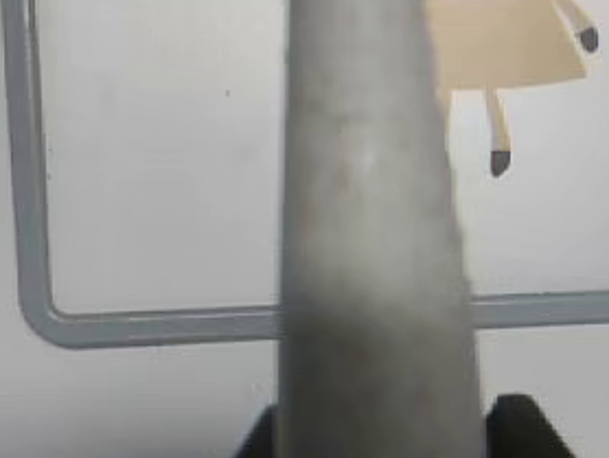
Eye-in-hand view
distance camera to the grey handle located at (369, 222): 0.092 meters
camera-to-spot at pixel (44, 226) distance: 0.271 meters
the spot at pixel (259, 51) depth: 0.268 meters
